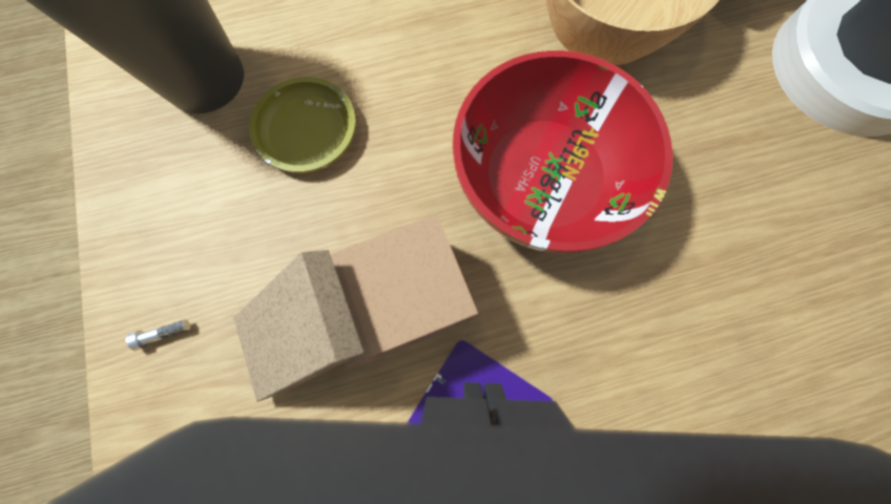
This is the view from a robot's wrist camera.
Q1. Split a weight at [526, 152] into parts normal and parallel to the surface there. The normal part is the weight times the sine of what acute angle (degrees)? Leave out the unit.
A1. 90

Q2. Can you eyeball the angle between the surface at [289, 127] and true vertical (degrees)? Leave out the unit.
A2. 90

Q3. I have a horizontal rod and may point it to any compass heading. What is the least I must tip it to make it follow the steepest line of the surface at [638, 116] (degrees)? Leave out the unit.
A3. 76

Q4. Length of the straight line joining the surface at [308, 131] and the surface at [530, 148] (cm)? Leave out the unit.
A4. 12.2

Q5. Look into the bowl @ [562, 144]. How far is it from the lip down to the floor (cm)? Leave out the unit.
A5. 3.1

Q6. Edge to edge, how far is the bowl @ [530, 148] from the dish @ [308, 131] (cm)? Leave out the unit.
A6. 6.0

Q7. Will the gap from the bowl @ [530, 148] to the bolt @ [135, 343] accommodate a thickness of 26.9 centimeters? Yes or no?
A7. No

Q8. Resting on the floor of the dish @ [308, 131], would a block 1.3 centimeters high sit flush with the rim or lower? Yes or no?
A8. No

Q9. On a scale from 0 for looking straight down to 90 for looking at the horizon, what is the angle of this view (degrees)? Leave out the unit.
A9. 14

